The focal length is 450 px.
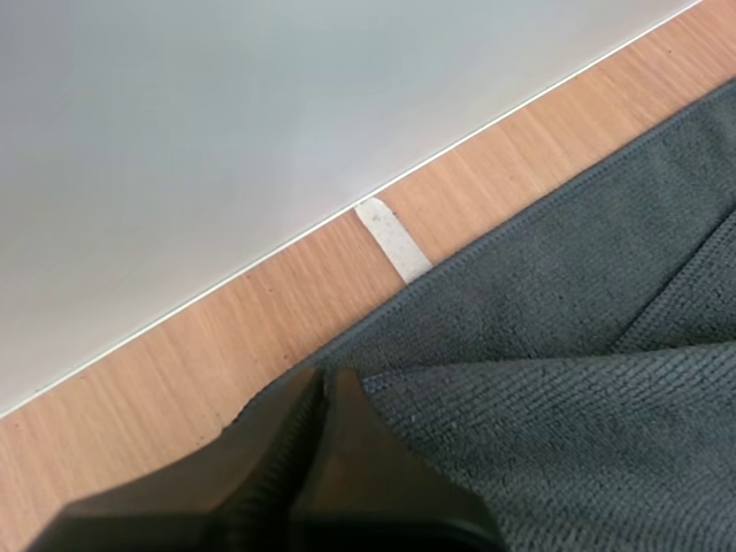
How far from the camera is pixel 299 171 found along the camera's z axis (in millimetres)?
136

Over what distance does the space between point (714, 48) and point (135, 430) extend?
25.9 centimetres

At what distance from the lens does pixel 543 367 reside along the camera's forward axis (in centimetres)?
13.6

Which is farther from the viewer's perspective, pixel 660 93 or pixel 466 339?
pixel 660 93

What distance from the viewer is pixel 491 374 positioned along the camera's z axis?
5.35 inches

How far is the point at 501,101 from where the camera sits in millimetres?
163

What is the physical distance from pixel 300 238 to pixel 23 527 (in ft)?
0.383

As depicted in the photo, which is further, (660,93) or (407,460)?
(660,93)

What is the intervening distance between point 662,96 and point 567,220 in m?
0.071

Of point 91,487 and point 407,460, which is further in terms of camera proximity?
point 91,487

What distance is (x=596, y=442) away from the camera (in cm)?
13.5

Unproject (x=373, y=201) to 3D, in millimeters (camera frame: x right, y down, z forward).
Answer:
(0, -24, 157)

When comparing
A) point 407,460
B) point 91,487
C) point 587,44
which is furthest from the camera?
point 587,44

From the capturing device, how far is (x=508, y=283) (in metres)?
0.151

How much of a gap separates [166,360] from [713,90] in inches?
8.90

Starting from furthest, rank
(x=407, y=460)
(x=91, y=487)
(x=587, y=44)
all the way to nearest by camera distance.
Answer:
(x=587, y=44)
(x=91, y=487)
(x=407, y=460)

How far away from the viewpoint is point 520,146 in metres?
0.167

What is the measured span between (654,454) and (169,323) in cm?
15.7

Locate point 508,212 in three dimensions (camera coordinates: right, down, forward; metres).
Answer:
(0.048, -0.021, 0.160)

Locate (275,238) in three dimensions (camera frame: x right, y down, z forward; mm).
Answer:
(-32, -10, 148)

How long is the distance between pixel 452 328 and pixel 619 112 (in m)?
0.110

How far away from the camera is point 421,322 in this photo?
14.6 centimetres

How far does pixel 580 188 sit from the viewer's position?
0.530ft
